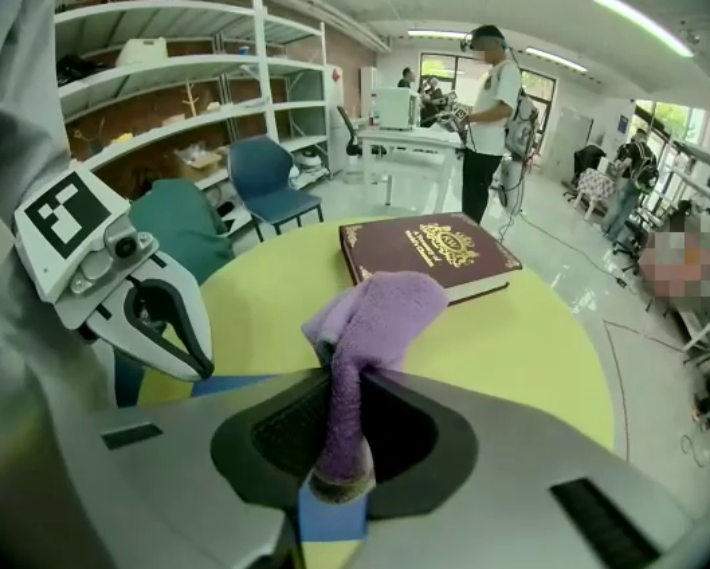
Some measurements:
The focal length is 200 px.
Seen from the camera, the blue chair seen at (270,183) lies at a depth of 1199 mm.
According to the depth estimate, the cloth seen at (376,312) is 112 mm from the camera.
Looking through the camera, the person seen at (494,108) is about 796 mm away.
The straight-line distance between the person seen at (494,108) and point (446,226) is 1257 mm.
